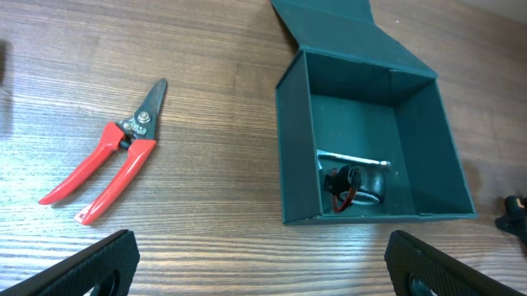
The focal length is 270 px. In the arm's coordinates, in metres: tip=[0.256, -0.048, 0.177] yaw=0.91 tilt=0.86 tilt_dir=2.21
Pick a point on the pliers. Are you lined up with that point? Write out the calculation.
Pliers: at (128, 134)
Spot straight below the gripper: (205, 247)
Offset right in the image ~ -0.086 m
Offset up in the image ~ 0.106 m
Image right, in the arm's axes = (cos(yaw), sin(yaw)) = (cos(0.91), sin(0.91)) = (0.614, 0.790)
Image up, in the arm's axes = (-sin(yaw), cos(yaw)) = (-0.790, 0.614)
Move = offset right * image right + offset up * image up = -0.086 * (0.614, 0.790) + 0.106 * (-0.790, 0.614) = (-0.137, -0.003) m
New position = tip + move = (0.256, -0.048) + (-0.137, -0.003) = (0.119, -0.051) m
Length of the move = sqrt((-0.137)**2 + (-0.003)**2) = 0.137 m
Lined up (within 0.02 m)? 0.137 >= 0.02, so no
